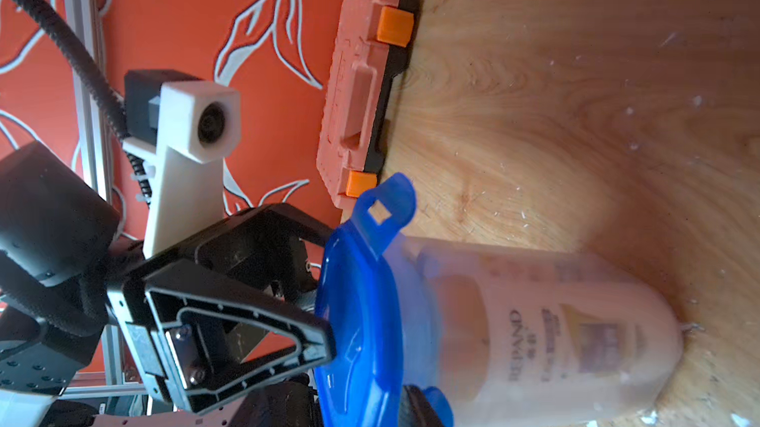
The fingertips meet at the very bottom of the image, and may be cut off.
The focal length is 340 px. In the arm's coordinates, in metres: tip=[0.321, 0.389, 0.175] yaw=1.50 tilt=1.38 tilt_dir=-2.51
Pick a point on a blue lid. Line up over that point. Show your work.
Blue lid: pixel (360, 382)
Going straight down, the gripper lands at: (714, 397)
Offset right in the picture: about -0.020 m
Offset up in the picture: about 0.005 m
Picture right, in the arm's axes = (cos(yaw), sin(yaw)) = (cos(1.50), sin(1.50)) = (0.071, 0.997)
Picture up, in the arm's axes = (-sin(yaw), cos(yaw)) = (-0.997, 0.071)
Move = offset right * picture right + offset up * picture up = -0.020 * (0.071, 0.997) + 0.005 * (-0.997, 0.071) = (-0.006, -0.020) m
Goal = tip + move = (0.321, 0.389) + (-0.006, -0.020) = (0.315, 0.369) m
Distance to move = sqrt((-0.006)^2 + (-0.020)^2) = 0.021 m
Lined up before moving (within 0.02 m)? 0.021 >= 0.02, so no
